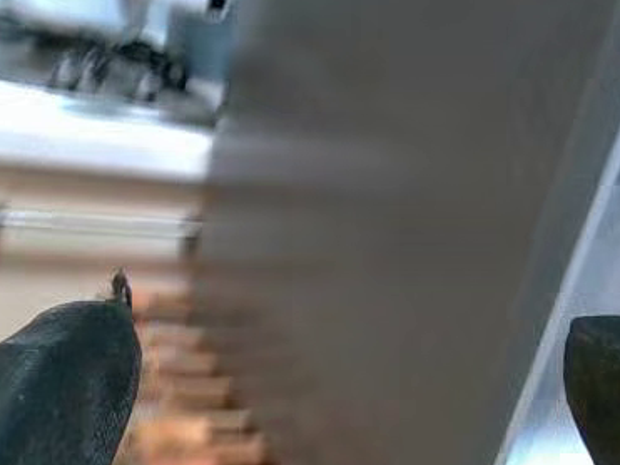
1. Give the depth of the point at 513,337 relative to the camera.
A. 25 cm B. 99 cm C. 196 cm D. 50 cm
A.
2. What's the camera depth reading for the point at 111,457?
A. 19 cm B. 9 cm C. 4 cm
B.
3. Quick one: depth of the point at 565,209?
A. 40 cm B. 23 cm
B.
